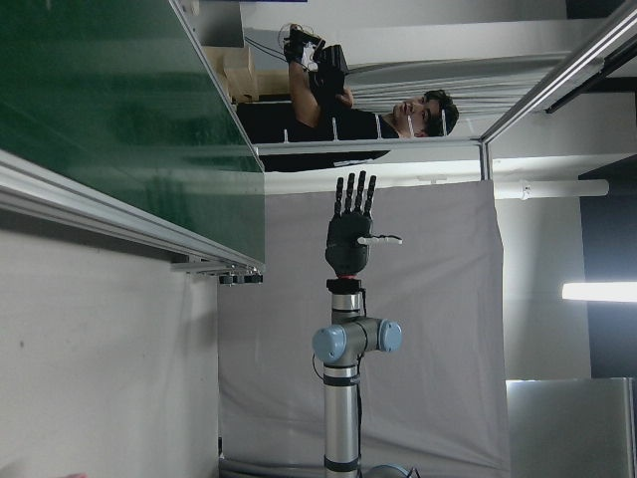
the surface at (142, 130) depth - 0.45 m
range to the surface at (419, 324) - 1.52 m
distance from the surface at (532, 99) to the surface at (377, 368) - 0.92 m
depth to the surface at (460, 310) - 1.52 m
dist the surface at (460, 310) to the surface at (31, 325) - 1.26 m
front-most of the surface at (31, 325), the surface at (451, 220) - the surface at (31, 325)
